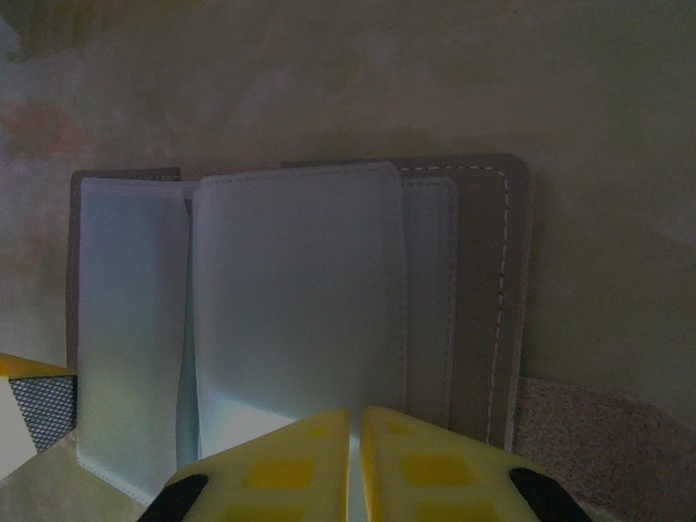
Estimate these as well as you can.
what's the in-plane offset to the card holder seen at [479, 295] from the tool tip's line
0.9 in to the right, 1.3 in up
